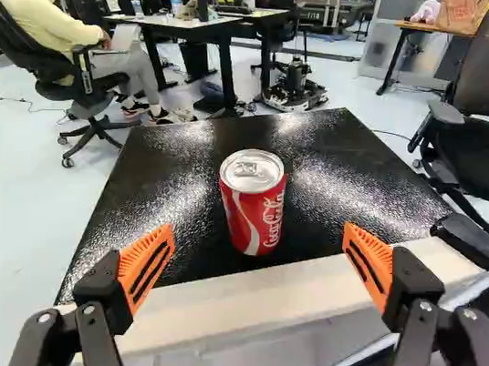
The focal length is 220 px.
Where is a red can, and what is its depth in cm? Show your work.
Pixel: (252, 205)
Edges: (222, 199), (283, 205)
Apparent size = √((283 − 222)² + (205 − 199)²) = 61 px
Actual size ≈ 5.2 cm
Depth = focal length × actual size ÷ apparent size = 220 × 5.2 ÷ 61 = 18.8 cm
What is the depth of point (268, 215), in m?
0.185
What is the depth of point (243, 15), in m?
1.700
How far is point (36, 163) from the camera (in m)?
1.650
